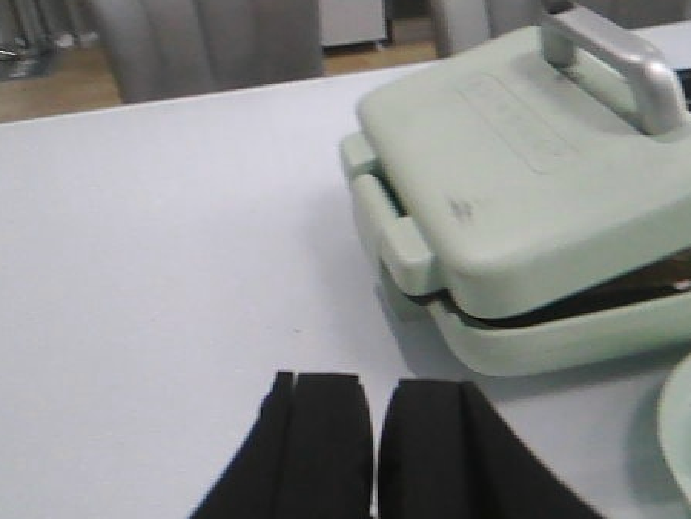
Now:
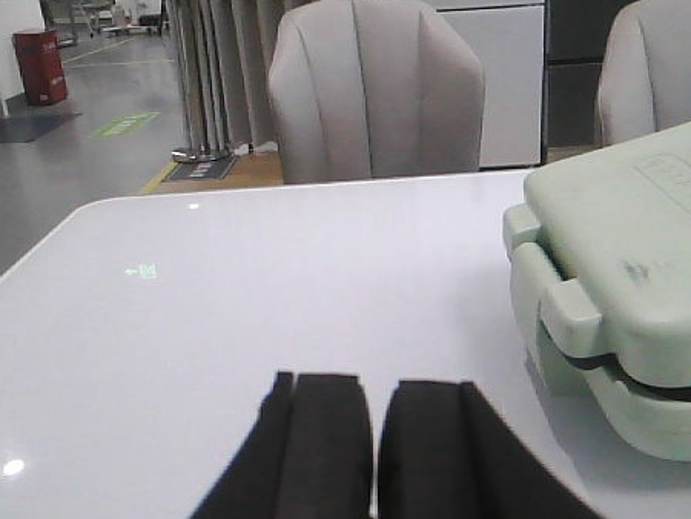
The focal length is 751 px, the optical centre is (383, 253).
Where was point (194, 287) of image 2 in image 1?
[28, 241]
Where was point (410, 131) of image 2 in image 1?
[246, 19]
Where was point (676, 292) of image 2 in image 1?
[496, 230]
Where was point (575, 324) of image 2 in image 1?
[410, 265]
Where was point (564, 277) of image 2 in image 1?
[400, 211]
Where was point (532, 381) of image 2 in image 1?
[380, 306]
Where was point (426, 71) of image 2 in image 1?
out of view
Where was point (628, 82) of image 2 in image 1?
out of view
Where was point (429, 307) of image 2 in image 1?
[278, 238]
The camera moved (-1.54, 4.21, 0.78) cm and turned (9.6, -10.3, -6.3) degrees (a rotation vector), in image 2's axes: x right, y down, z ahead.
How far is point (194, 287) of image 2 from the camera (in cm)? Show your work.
Match in image 1: (28, 241)
Lens distortion: small
Without the rotation = (28, 241) rotated by (-9.6, 10.3, 6.3) degrees = (176, 335)
Shift in y = 335 - 287 = 48 px
Pixels from centre = 335 - 253 = 82 px
Depth = (focal length * move down - pixels from centre * move ahead) / shift = (751 * 4.21 - 82 * 0.78) / 48 = (3161.71 - 63.96) / 48 = 3097.75 / 48 = 64.5 cm
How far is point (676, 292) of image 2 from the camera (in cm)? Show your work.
Match in image 1: (496, 230)
Lens distortion: small
Without the rotation = (496, 230) rotated by (-9.6, 10.3, 6.3) degrees = (636, 379)
Shift in y = 379 - 292 = 87 px
Pixels from centre = 379 - 253 = 126 px
Depth = (focal length * move down - pixels from centre * move ahead) / shift = (751 * 4.21 - 126 * 0.78) / 87 = (3161.71 - 98.28) / 87 = 3063.43 / 87 = 35.2 cm
